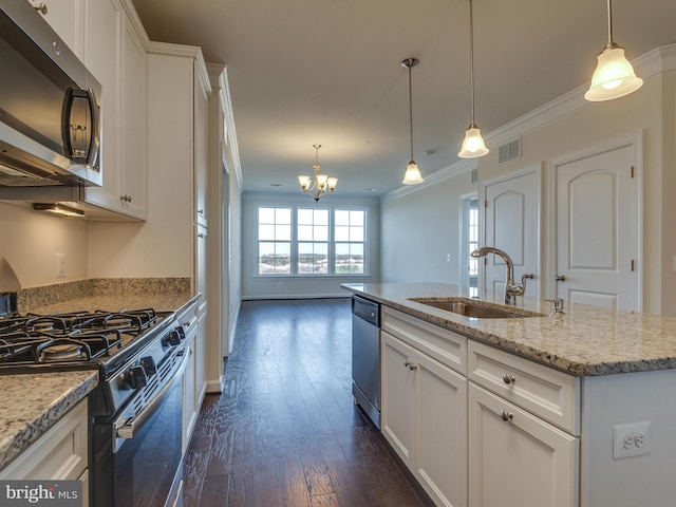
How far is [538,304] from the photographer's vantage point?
1.87 metres

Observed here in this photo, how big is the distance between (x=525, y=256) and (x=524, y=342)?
3.23 m

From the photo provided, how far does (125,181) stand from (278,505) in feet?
5.73

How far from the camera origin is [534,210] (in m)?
3.78

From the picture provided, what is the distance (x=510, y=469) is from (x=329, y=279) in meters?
7.90

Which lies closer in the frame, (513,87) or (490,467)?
(490,467)

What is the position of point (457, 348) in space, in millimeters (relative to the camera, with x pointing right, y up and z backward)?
(460, -363, -1384)

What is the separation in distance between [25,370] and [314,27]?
7.58 feet

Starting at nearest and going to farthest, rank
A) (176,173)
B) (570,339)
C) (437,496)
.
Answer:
(570,339)
(437,496)
(176,173)

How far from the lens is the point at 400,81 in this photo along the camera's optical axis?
300 cm

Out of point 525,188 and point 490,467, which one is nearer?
point 490,467

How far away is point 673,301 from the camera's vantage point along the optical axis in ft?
8.53

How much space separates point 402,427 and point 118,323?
4.65 feet

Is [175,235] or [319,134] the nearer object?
[175,235]

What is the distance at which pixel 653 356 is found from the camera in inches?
36.0

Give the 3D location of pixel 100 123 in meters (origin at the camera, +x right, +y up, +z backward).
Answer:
(-0.91, 0.50, -1.39)

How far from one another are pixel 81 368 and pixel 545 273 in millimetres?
3909

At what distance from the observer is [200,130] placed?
2428 millimetres

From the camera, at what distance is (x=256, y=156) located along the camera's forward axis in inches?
210

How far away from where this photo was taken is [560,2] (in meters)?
2.07

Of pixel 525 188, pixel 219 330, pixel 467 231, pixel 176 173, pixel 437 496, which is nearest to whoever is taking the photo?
pixel 437 496

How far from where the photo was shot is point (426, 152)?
16.6 ft

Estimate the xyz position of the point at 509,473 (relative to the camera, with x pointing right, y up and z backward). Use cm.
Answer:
(53, -69, -112)
